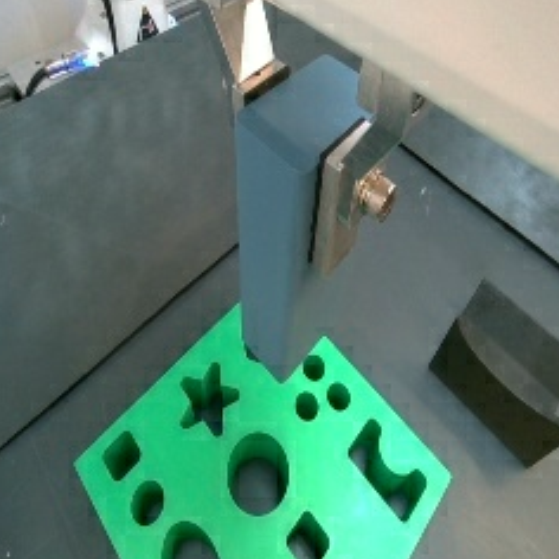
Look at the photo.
Which sits closer to the camera, point (114, 190) or point (24, 174), in this frame?
point (24, 174)
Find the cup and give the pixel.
I can't find the cup in this picture.
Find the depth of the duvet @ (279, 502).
The camera can't see the duvet from here.
Camera distance of point (302, 529)?
around 12.7 inches
